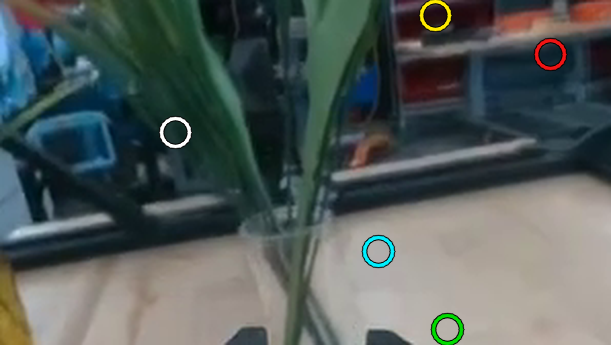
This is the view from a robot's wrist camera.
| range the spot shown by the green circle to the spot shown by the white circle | 11.0 inches |
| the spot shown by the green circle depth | 19.0 inches |
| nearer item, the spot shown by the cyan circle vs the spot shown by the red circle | the spot shown by the cyan circle |
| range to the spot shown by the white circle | 11.7 inches |
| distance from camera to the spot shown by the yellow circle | 164.0 inches |
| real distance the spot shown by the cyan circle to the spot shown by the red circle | 130.0 inches |
